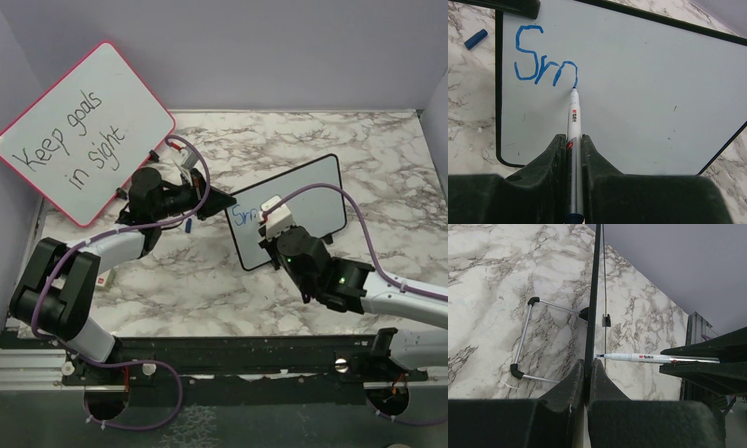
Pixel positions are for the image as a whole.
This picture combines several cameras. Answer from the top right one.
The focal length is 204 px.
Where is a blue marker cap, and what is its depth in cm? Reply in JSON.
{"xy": [476, 39], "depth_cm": 31.6}
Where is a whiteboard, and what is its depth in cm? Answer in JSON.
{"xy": [653, 93], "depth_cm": 21.1}
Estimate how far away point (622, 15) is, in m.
0.162
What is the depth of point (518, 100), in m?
0.202
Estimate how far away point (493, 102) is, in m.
0.299
